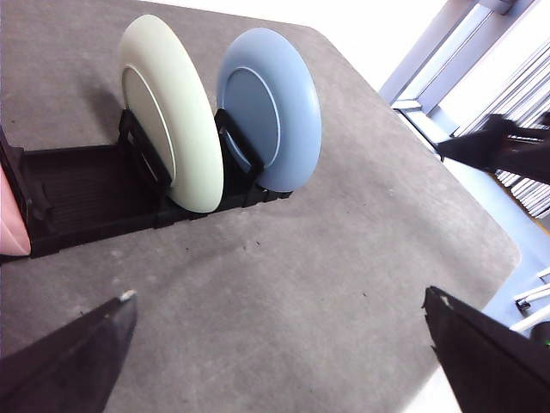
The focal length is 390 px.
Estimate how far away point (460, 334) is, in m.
0.099
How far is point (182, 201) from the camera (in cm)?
40.8
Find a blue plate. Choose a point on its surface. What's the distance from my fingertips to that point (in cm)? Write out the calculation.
Where the fingertips would meet: at (284, 300), depth ≈ 12.3 cm
Blue plate: at (266, 88), depth ≈ 42.2 cm
Ahead = object depth - fingertip depth = 42.2 - 12.3 = 29.9 cm
Right of the fingertips ≈ -1.7 cm
Down from the fingertips ≈ -15.8 cm
Straight-line distance = sqrt(ahead^2 + right^2 + down^2) = sqrt(29.9^2 + (-1.7)^2 + (-15.8)^2) = 33.9 cm
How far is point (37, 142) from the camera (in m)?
0.439
